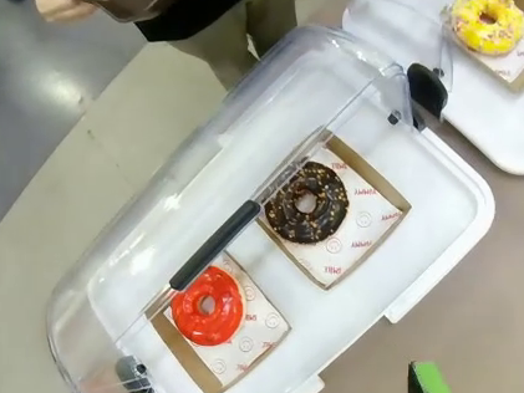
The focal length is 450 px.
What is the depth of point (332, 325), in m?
0.491
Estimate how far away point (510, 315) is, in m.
0.432
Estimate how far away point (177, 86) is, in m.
1.591
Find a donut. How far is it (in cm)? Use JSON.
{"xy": [310, 226], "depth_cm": 49.5}
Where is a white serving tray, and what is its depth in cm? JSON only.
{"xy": [451, 214], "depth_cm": 45.7}
